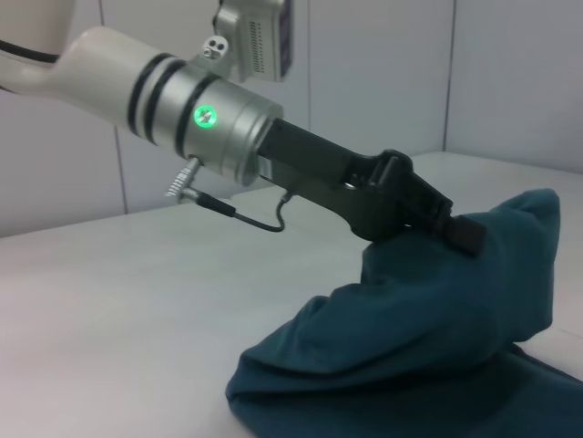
### Is point (498, 258) nearer the camera than point (389, 46), or is it the reverse?
A: point (389, 46) B: point (498, 258)
B: point (498, 258)

### How far is point (424, 16) from me, looking through this camera?
A: 117.4 cm B: 966.0 cm C: 478.5 cm D: 237.0 cm
A: 117.4 cm

### Point (376, 416) vs point (76, 152), which is nearer the lens?
A: point (376, 416) B: point (76, 152)
A: point (376, 416)

